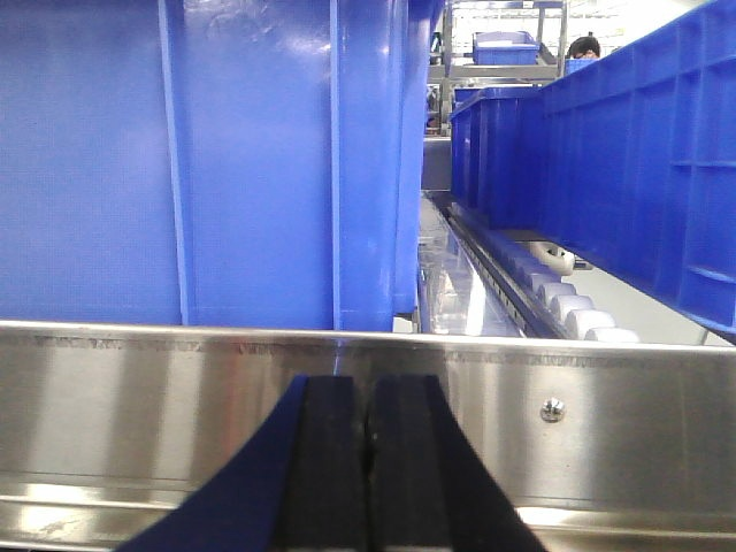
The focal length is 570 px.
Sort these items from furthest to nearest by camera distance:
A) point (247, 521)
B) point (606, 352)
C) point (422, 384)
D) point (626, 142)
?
point (626, 142) → point (606, 352) → point (422, 384) → point (247, 521)

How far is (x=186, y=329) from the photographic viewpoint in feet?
0.778

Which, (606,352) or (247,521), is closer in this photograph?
(247,521)

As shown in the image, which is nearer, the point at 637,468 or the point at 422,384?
the point at 422,384

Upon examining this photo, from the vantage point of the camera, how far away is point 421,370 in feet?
0.775

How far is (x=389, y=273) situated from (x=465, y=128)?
64.7cm

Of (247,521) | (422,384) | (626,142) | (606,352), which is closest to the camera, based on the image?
(247,521)

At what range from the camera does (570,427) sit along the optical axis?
8.92 inches

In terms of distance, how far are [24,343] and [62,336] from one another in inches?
0.62

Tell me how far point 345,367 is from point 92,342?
107 millimetres

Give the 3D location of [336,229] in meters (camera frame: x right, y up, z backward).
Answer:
(-0.008, 0.009, -0.242)

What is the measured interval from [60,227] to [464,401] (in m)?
0.187

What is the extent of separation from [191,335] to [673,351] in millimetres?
191

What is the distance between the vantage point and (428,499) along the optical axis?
2.89 inches

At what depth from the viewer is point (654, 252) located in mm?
356

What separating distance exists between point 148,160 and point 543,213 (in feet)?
1.585

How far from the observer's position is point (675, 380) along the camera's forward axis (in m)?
0.221

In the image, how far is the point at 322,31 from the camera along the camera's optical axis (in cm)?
22.8

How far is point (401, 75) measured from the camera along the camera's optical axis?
0.772 feet

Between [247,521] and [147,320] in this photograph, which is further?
[147,320]

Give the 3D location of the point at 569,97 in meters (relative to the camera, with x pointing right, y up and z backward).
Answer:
(0.201, 0.144, -0.536)

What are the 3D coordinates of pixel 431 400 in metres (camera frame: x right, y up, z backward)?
(0.013, -0.026, -0.099)

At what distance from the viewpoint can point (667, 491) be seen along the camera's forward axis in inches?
8.82
